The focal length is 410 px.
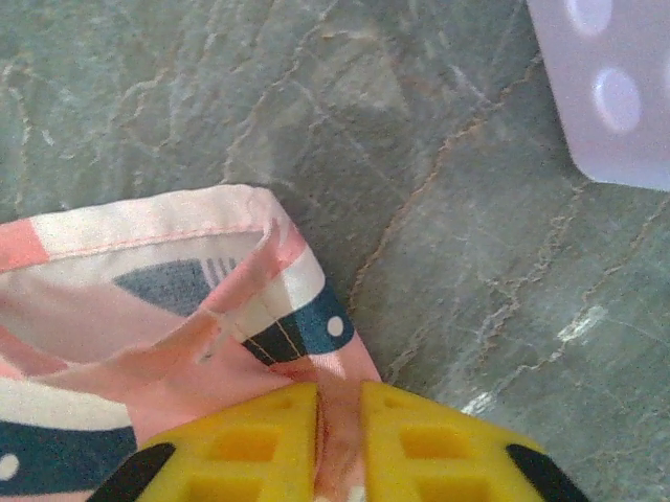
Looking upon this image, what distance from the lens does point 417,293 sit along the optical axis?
9.1 centimetres

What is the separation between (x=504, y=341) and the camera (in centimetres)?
9.3

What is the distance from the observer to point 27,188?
0.283 feet

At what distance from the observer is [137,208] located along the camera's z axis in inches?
3.30

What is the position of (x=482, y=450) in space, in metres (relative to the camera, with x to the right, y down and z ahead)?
(0.022, 0.031, 0.062)

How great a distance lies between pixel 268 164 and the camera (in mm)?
85

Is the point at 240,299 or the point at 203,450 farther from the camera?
the point at 240,299

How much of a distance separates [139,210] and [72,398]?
4.1 centimetres

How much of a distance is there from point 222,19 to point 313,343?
0.067 m

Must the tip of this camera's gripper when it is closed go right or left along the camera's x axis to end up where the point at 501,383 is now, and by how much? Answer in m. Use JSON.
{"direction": "right", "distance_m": 0.038}

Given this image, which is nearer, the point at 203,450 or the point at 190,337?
the point at 203,450

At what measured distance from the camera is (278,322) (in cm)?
8.5

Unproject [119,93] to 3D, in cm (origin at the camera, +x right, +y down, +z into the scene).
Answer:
(-4.5, -3.1, 8.2)

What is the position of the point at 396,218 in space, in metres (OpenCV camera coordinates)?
(0.012, -0.006, 0.088)

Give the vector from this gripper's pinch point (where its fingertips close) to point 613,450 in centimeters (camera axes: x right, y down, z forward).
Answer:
(6.7, 1.5, 0.6)

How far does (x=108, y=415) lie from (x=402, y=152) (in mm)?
82

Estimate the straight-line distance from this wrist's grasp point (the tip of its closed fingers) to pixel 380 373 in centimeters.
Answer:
1.1

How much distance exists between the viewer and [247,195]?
0.085 m

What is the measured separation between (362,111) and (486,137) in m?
0.026

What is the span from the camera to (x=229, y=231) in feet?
0.272

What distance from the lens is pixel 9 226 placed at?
0.273ft

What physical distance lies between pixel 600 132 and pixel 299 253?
0.058 meters

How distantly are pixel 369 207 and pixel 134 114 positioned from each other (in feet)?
0.170

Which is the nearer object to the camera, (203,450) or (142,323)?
(203,450)
